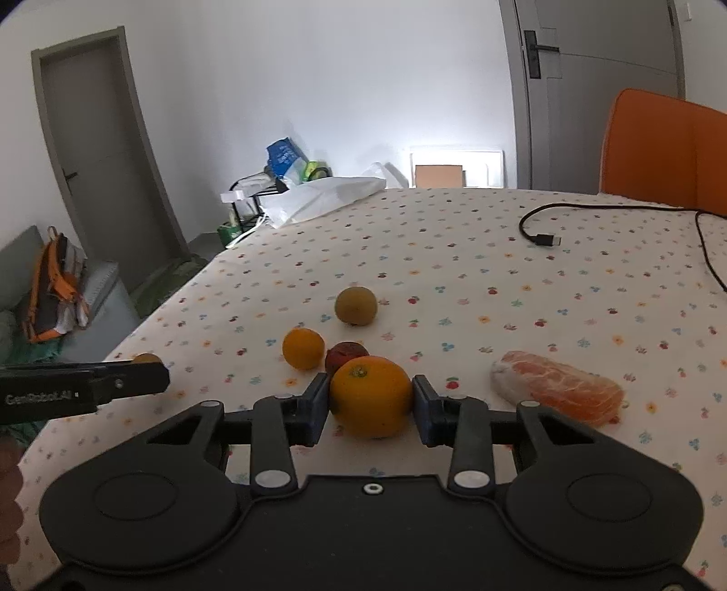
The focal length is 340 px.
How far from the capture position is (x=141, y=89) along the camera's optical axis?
1.821 meters

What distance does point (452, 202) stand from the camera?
0.391m

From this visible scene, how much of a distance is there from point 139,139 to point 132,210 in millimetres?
555

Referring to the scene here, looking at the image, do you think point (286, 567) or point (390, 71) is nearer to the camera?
point (286, 567)

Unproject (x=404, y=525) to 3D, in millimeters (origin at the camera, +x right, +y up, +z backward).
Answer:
(5, -36, -46)

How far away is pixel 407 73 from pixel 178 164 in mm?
1867

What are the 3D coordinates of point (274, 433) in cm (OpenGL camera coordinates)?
(-2.4, -3.2, -7.5)

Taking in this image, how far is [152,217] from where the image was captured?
216.7 centimetres

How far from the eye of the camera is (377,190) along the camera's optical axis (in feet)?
1.498

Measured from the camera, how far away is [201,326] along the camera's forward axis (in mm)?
262

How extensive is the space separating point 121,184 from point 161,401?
2.550 metres

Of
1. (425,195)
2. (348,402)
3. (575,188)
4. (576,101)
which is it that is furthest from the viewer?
(575,188)

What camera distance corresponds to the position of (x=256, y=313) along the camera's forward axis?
0.866ft

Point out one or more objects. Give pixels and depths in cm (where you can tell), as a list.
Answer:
- small orange (304, 348): 19.0 cm
- brownish fruit (356, 305): 22.0 cm
- dark red fruit (346, 355)

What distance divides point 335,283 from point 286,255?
93 mm

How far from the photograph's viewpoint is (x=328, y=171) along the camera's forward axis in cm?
180.4

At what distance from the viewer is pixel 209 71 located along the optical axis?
1.627 metres

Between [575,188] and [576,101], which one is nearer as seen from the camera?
[576,101]
